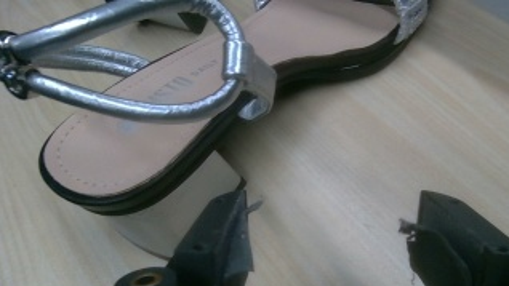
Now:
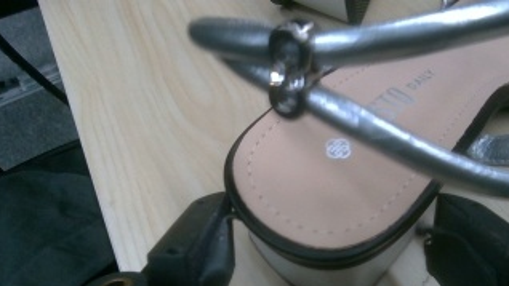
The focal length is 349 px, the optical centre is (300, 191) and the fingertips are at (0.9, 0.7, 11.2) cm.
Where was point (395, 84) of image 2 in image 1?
[181, 74]
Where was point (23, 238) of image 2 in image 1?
out of view
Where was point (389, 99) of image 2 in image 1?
[173, 86]
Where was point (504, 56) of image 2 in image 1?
[295, 42]
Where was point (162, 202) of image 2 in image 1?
[26, 192]
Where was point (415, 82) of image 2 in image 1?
[198, 70]
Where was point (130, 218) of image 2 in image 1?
out of view
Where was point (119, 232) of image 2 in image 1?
out of view
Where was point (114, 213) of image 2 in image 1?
out of view
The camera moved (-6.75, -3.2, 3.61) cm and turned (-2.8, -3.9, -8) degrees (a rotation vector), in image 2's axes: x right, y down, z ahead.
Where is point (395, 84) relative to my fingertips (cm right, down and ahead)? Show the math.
In image 1: (181, 74)
Lens distortion: small
Without the rotation = (181, 74) rotated by (2.8, 3.9, 8) degrees = (223, 43)
Shift in x = 223 - 395 = -172 px
Pixels from centre = 223 - 300 = -77 px
Depth = (focal length * move right - pixels from centre * move ahead) / shift = (349 * (-6.75) - (-77) * 3.61) / (-172) = (-2355.75 - (-277.97)) / (-172) = -2077.78 / (-172) = 12.1 cm
Right of the camera = (x - centre x) * depth / focal length = (395 - 300) * 12.1 / 349 = 3.3 cm
Down from the camera = (y - centre y) * depth / focal length = (84 - 191) * 12.1 / 349 = -3.7 cm
From the fingertips = (right, down, depth) - fingertips = (3.3, -3.7, 12.1) - (0.9, 0.7, 11.2) = (2.4, -4.4, 0.9) cm
Would closing now pinch that exact spot? no
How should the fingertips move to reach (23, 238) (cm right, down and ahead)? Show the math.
In image 1: out of view, so can't triangulate
Estimated depth: about 22.1 cm
Right of the camera: about -17.7 cm
Down from the camera: about 3.0 cm
From the fingertips = (right, down, depth) - fingertips = (-17.7, 3.0, 22.1) - (0.9, 0.7, 11.2) = (-18.6, 2.3, 10.9) cm
Would closing now pinch that exact spot? no
